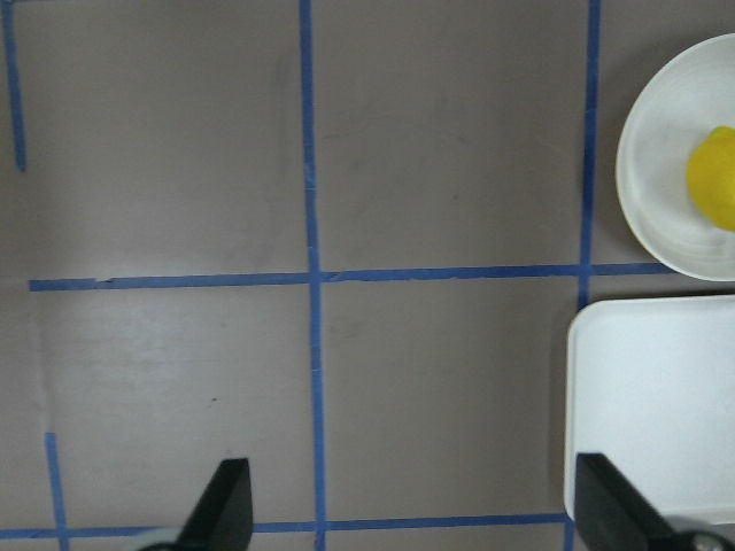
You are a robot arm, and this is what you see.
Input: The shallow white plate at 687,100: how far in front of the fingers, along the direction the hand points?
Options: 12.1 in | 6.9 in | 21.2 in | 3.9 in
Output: 12.1 in
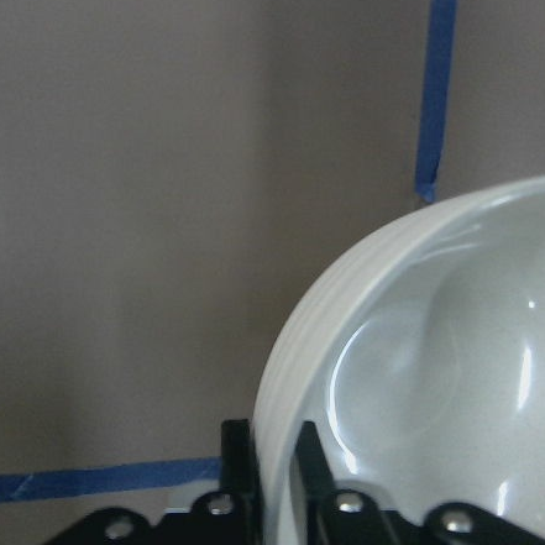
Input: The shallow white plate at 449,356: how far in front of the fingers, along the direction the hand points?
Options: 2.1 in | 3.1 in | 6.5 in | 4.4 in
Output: 2.1 in
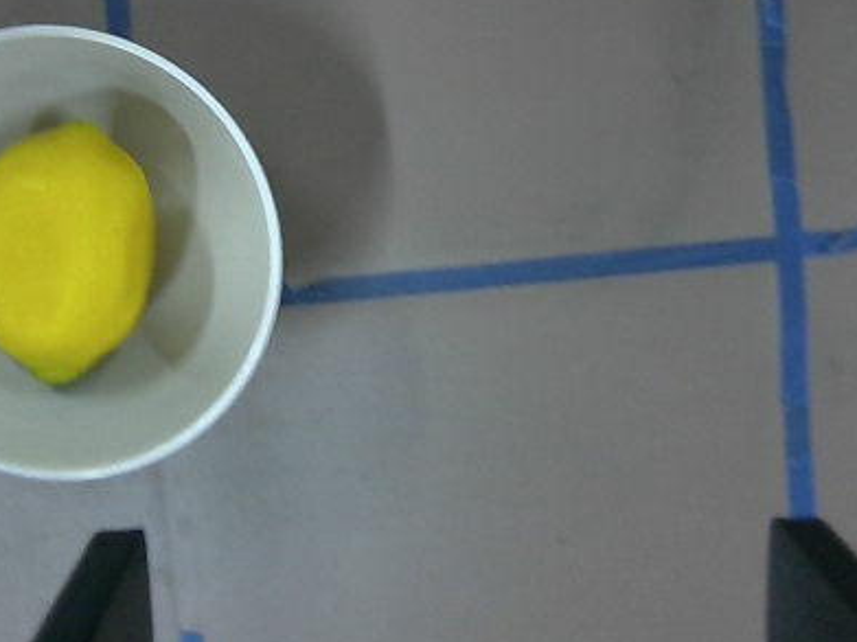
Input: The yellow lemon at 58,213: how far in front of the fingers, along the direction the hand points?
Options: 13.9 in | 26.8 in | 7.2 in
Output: 7.2 in
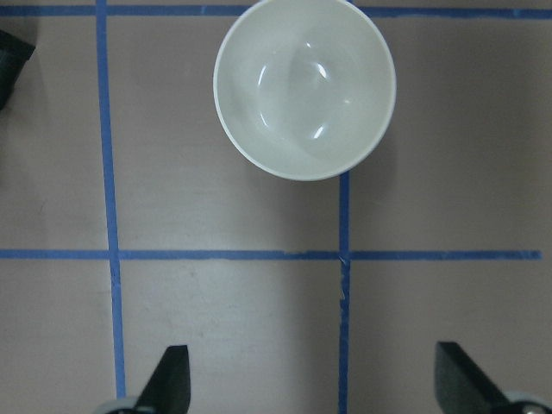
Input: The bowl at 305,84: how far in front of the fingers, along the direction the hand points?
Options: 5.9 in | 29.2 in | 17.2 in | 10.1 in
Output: 10.1 in
